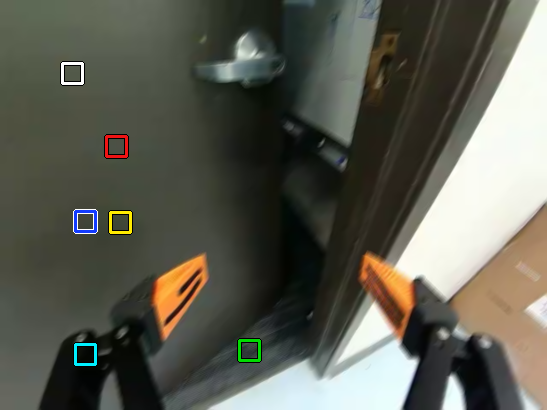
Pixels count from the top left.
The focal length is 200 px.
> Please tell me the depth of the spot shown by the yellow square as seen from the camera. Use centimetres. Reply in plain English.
The distance between the lens and the spot shown by the yellow square is 36.3 cm.
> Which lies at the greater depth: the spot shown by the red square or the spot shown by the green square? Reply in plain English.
Of the two, the spot shown by the red square and the spot shown by the green square, the farther is the spot shown by the green square.
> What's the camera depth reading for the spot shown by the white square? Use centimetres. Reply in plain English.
The z-distance from the camera to the spot shown by the white square is 24.0 cm.
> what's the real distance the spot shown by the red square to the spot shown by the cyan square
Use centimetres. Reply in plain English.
The spot shown by the cyan square lies at a distance from the spot shown by the red square of about 31.3 cm.
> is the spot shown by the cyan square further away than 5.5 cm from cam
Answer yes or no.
Yes
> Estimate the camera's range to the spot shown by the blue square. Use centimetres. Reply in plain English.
The spot shown by the blue square lies at roughly 32.5 cm from the camera.
